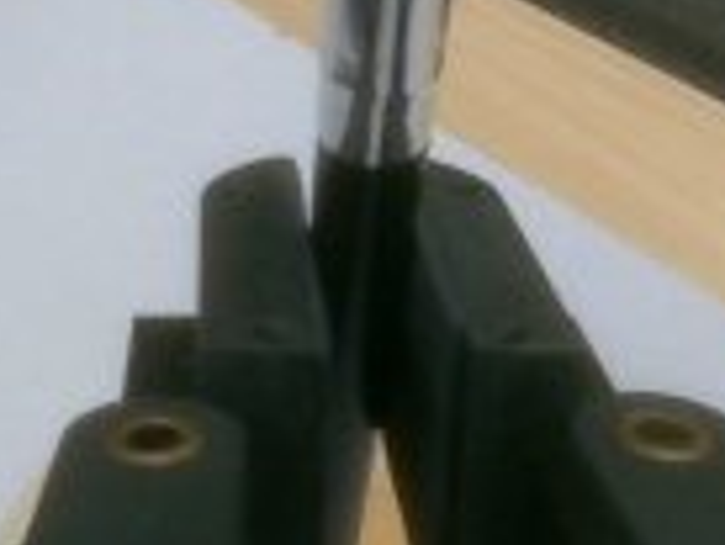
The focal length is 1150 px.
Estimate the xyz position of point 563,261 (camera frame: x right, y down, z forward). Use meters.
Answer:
(0.060, -0.004, 0.360)

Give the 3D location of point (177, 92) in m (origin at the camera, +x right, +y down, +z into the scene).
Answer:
(-0.067, -0.065, 0.406)

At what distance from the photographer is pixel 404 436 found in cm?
9.1

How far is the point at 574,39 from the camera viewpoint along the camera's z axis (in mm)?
461

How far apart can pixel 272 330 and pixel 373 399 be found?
0.067ft

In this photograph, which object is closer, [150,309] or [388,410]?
[388,410]

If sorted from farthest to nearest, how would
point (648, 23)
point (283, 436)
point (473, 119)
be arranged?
point (648, 23) > point (473, 119) > point (283, 436)

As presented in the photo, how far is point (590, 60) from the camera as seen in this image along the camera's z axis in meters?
0.45

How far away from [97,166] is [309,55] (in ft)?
0.30

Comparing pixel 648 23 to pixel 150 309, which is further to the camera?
pixel 648 23

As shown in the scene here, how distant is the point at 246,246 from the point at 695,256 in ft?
1.05

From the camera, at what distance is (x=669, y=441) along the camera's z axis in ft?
0.24

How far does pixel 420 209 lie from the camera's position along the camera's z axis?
3.69 inches

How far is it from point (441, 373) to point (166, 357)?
22mm

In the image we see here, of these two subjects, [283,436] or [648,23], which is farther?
[648,23]

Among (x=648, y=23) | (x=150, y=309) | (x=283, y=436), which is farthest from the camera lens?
(x=648, y=23)

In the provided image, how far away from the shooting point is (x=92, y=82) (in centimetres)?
40.8

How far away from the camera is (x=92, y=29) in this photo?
42.7cm

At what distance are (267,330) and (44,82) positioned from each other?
0.35 m

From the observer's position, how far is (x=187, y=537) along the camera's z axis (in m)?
0.06

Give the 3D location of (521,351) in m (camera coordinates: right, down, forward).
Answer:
(0.010, 0.005, 0.077)

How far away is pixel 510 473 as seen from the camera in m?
0.08
